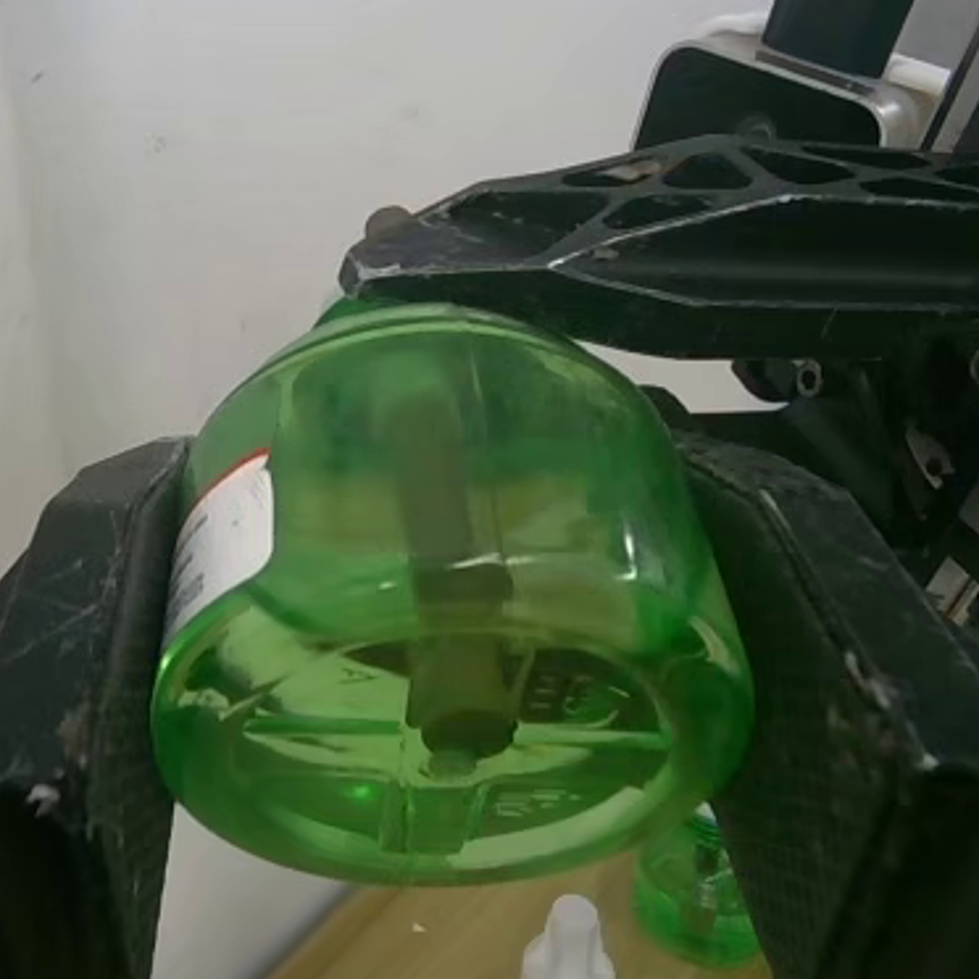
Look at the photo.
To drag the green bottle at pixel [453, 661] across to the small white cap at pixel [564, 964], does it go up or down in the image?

Down.

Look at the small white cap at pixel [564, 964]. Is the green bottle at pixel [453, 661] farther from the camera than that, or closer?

Closer.

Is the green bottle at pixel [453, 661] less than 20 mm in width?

No.

